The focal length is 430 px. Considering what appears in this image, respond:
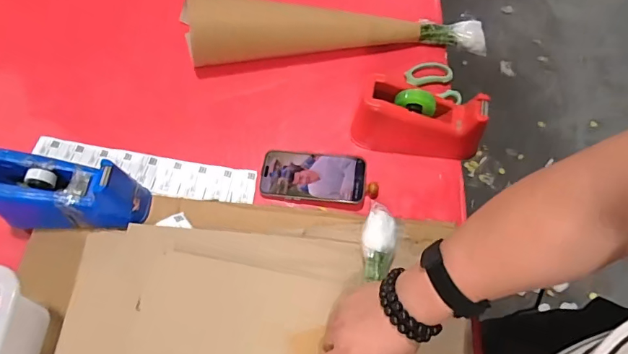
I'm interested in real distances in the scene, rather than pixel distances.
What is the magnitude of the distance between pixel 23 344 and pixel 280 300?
0.311 meters

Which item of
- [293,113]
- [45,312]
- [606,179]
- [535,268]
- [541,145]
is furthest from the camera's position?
[541,145]

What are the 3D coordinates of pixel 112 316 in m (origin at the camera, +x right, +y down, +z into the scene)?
(-0.262, 0.182, 0.562)

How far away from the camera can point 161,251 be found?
0.593 metres

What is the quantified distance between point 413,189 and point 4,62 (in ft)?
2.956

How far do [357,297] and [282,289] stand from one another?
0.124 meters

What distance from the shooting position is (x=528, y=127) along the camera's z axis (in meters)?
1.672

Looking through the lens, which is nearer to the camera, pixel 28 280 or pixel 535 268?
pixel 535 268

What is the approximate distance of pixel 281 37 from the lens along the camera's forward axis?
29.45 inches

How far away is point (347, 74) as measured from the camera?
2.523 ft

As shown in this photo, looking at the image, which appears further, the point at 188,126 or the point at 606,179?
the point at 188,126

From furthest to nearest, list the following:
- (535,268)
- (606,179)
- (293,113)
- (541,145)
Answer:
1. (541,145)
2. (293,113)
3. (535,268)
4. (606,179)

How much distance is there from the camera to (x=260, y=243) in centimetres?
60.3

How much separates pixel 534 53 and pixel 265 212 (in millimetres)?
1678

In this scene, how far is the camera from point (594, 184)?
325 mm

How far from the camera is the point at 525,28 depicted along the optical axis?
6.210 feet

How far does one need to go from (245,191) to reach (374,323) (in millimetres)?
308

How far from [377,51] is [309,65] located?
0.129m

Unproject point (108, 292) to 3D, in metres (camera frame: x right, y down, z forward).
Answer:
(-0.272, 0.152, 0.570)

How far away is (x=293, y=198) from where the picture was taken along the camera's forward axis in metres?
0.662

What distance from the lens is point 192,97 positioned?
77.4 centimetres

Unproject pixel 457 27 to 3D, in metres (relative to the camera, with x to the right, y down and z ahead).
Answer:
(0.268, -0.278, 0.805)

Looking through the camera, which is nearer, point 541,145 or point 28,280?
point 28,280
